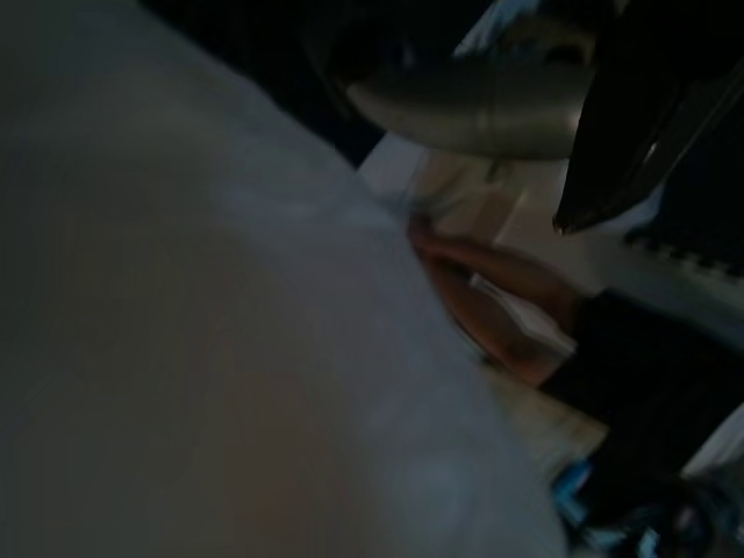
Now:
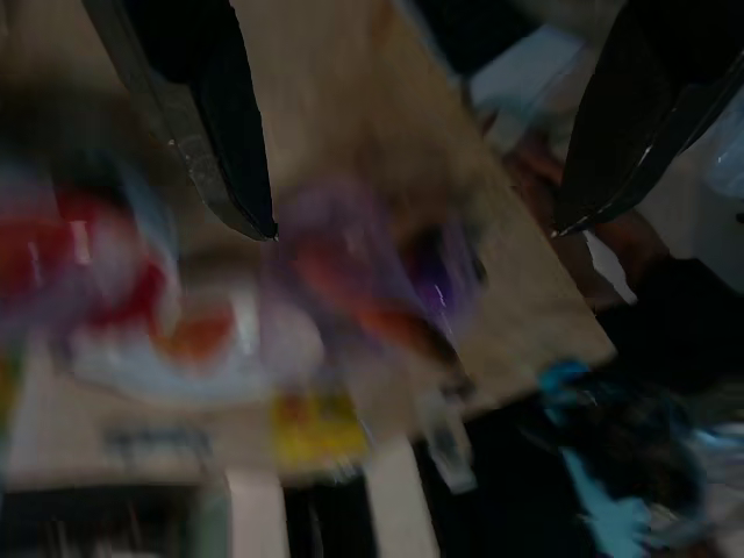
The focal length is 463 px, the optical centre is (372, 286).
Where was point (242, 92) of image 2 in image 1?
on the gripper
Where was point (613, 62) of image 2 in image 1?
on the gripper
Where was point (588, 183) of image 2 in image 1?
on the gripper
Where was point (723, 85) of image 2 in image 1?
on the gripper
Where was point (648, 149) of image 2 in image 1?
on the gripper
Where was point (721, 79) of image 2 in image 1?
on the gripper
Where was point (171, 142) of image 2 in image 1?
on the gripper
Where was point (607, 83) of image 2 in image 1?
on the gripper
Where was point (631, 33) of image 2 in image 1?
on the gripper
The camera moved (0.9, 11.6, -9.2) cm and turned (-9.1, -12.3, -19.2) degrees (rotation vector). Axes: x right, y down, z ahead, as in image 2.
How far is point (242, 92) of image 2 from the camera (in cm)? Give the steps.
Same point in image 1: it moves with the camera, so can't triangulate
Depth by eye ≈ 8.2 cm
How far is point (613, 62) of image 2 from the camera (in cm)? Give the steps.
Same point in image 1: it moves with the camera, so can't triangulate
Depth by eye ≈ 8.2 cm
